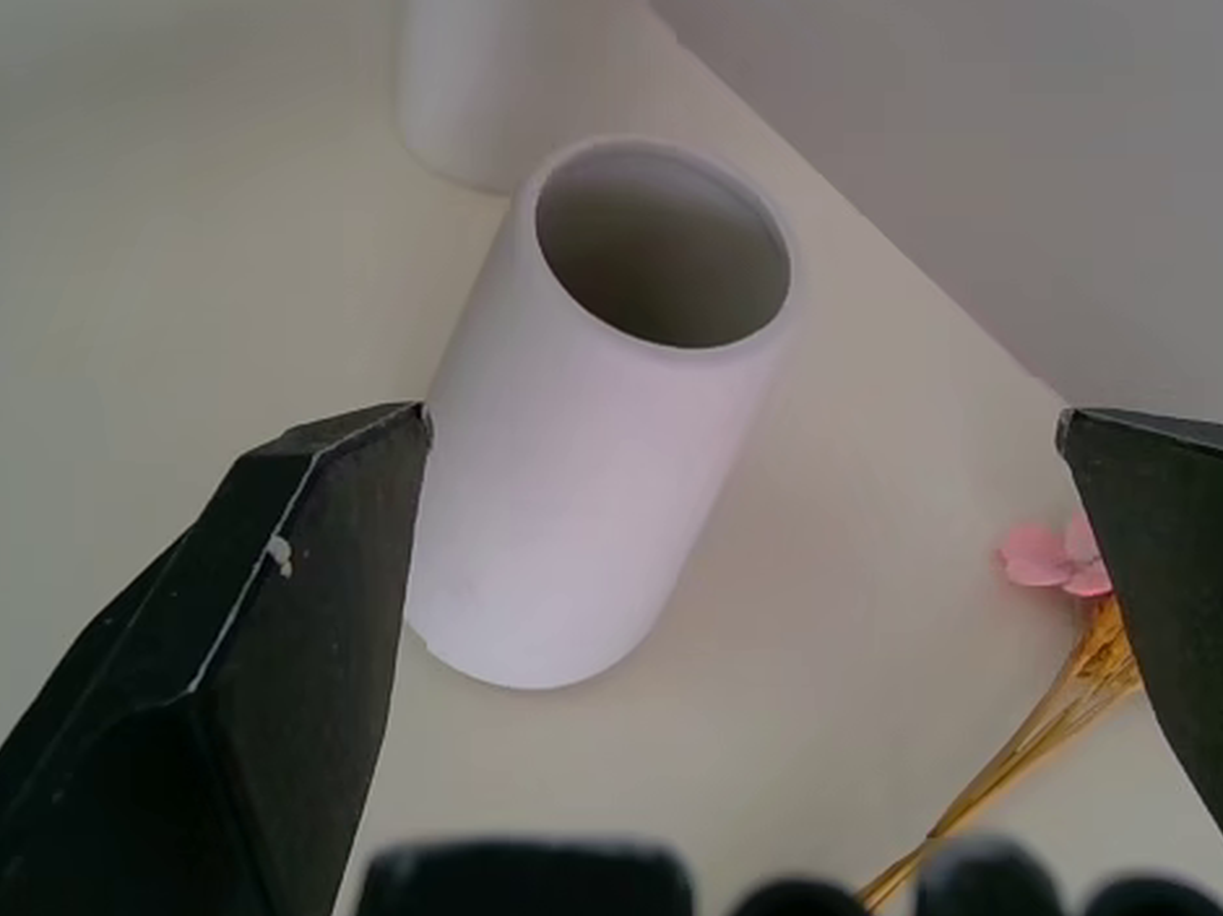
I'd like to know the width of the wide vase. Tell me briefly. My estimate is 6.6 centimeters.
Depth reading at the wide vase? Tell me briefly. 19.3 centimeters, roughly.
